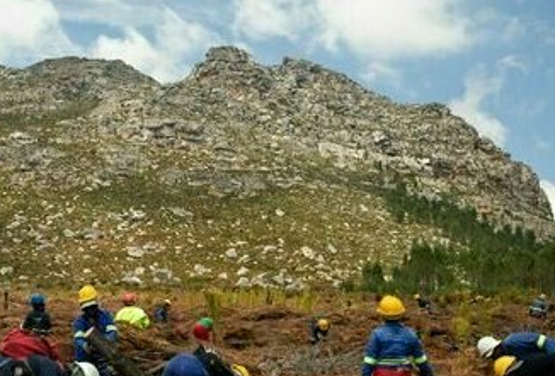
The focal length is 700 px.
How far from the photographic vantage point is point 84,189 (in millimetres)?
52314

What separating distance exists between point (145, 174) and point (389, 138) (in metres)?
33.8

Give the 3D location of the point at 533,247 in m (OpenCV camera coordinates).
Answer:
(21.88, 5.10, 63.13)

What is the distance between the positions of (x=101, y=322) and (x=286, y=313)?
14628mm

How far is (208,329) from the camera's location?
8363 mm

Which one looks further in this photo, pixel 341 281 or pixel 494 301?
pixel 341 281

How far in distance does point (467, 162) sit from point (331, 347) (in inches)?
2616

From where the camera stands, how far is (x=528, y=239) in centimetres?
6643

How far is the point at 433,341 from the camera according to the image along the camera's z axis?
21056 mm

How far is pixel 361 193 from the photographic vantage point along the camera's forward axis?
62.1 m

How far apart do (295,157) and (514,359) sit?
187ft

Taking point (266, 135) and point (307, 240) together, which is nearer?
point (307, 240)

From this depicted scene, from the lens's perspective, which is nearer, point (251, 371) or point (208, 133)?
point (251, 371)

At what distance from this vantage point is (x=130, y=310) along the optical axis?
42.7ft

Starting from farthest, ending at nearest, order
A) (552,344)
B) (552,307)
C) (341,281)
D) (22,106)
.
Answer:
(22,106), (341,281), (552,307), (552,344)

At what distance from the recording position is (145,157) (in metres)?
59.9

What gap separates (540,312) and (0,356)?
8.03m

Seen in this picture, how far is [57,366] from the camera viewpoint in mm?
7679

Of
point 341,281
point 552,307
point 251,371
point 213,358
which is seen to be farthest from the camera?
point 341,281

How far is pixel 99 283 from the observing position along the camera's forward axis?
39843 mm

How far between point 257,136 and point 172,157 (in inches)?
472

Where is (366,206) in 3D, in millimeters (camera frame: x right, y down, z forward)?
(7260, 1523, 58878)

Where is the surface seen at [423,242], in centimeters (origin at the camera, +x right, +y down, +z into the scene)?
(1083, 407, 5424)
